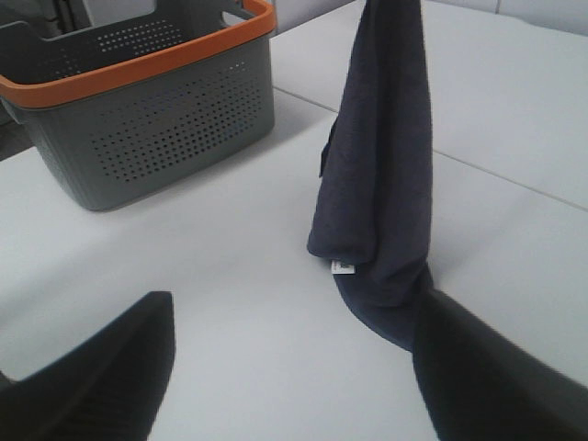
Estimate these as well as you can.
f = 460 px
Checking: how far is point 401,297 from my camera right now? No need to be exact.
=> 43 centimeters
How far off is the towel near 382,166 from whoever took this picture? No need to be exact.
=> 37 centimeters
Does the camera see point 116,220 at a greater distance than point 185,414? Reply YES or NO.
=> YES
